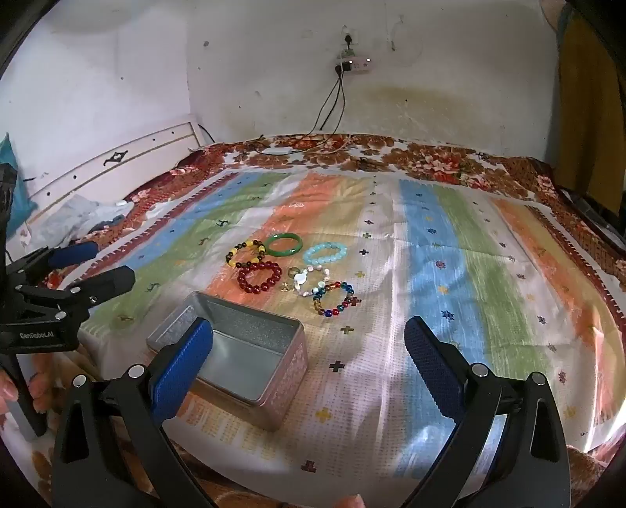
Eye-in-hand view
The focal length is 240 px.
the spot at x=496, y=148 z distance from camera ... 85 cm
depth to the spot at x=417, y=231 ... 47 cm
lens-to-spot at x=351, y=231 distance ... 48 cm
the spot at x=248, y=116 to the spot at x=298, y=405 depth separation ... 94 cm
